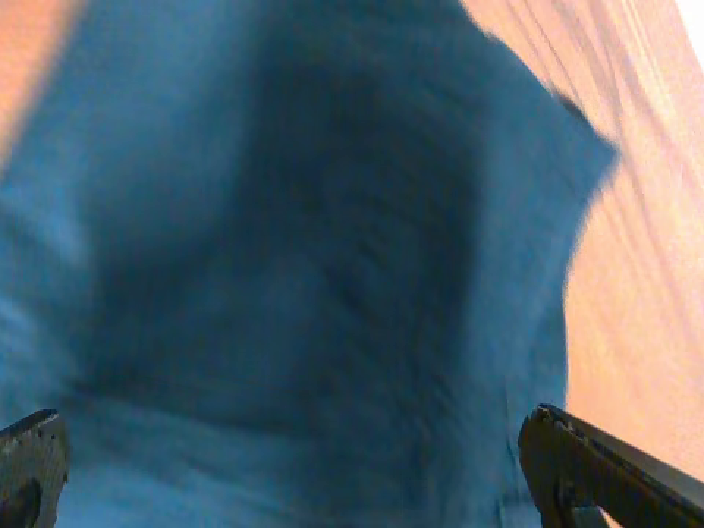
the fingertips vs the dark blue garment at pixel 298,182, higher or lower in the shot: Lower.
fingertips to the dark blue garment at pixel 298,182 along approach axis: 14 cm.
